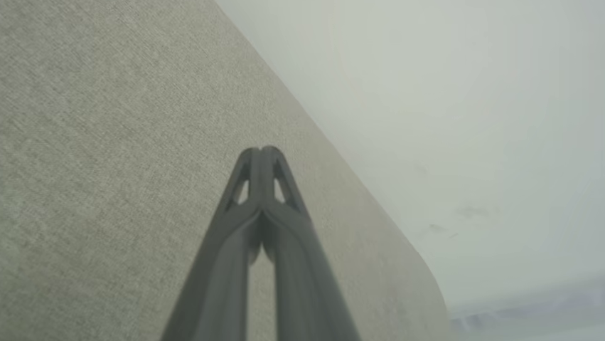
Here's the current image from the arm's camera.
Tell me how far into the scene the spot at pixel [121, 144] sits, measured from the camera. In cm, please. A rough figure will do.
19 cm.

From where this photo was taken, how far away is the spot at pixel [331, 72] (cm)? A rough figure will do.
64 cm.

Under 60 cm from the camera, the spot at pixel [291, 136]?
Yes.

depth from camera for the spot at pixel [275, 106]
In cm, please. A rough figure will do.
37 cm.

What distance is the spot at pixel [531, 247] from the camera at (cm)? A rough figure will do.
97 cm.

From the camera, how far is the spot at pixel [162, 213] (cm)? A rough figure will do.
20 cm.

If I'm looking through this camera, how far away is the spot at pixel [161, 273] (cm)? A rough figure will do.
18 cm.

